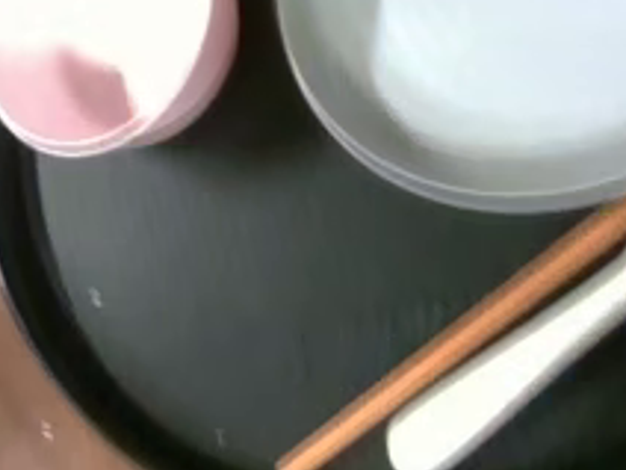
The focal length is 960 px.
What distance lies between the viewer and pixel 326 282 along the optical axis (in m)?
0.386

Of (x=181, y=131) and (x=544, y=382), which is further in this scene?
(x=181, y=131)

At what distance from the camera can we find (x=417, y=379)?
36.4 centimetres

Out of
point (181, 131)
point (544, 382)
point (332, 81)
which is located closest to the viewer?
point (544, 382)

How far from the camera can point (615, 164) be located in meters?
0.338

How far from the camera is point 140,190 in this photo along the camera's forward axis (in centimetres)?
42.5

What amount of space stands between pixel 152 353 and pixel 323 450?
8.9cm

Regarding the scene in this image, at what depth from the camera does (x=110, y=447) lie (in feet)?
1.306

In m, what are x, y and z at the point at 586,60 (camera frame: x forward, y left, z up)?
(0.354, -0.089, 0.059)

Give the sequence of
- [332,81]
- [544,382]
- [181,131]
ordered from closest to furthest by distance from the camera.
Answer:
1. [544,382]
2. [332,81]
3. [181,131]

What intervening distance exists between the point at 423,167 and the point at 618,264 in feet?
0.234

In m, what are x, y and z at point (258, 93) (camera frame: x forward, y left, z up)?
(0.406, 0.024, 0.059)

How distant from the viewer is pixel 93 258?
432mm

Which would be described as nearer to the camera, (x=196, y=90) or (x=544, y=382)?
(x=544, y=382)

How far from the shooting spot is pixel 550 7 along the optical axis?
14.21 inches

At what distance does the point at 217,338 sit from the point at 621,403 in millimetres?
152

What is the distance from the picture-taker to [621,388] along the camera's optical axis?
342 millimetres

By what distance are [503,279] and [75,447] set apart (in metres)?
0.206

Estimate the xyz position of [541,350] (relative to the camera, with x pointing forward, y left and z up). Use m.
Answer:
(0.343, -0.073, -0.039)

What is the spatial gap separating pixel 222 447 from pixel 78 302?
3.82 inches

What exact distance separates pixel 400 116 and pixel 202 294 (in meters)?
0.109

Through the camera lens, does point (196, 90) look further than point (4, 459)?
No

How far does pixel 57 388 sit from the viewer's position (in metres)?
0.409
